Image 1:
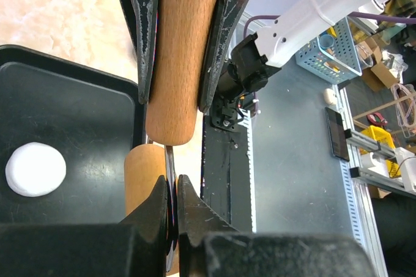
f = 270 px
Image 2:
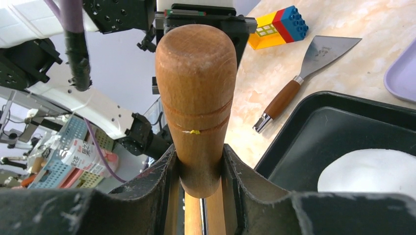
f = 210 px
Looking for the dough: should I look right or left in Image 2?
right
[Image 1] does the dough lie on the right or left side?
left
